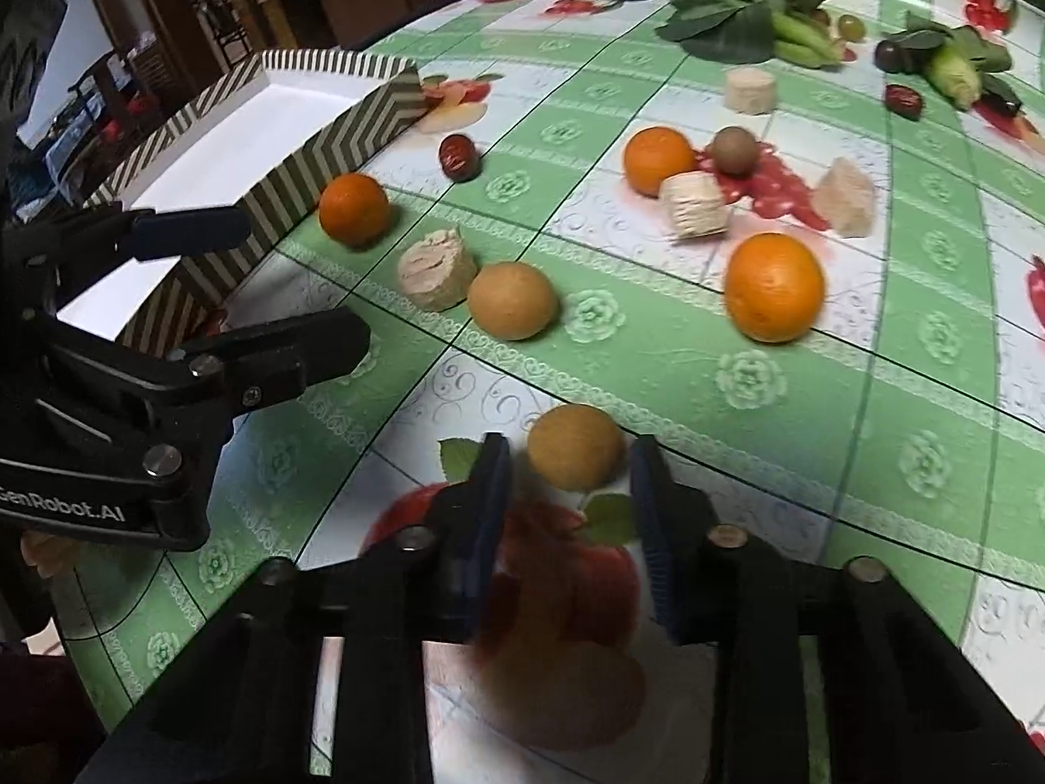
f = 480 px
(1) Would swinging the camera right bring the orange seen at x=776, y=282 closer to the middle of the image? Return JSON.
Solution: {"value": "yes"}
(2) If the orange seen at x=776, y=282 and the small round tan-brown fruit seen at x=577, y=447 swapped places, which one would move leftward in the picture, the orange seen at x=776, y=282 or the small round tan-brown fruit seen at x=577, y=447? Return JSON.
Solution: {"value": "the orange"}
